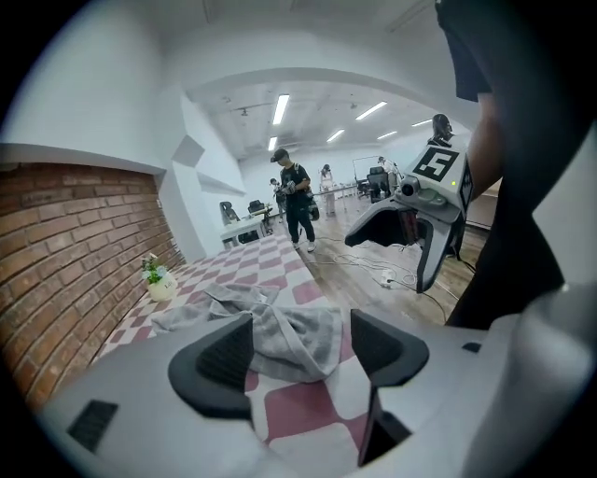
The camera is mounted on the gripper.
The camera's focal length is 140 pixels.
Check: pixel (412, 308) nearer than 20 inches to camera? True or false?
False
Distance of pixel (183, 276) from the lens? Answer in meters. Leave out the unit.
0.568
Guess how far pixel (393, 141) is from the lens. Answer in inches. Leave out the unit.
169.5
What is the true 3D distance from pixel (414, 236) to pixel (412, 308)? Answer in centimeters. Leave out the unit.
103.6
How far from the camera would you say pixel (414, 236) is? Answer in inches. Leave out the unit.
7.8
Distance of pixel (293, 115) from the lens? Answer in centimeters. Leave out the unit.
292.4
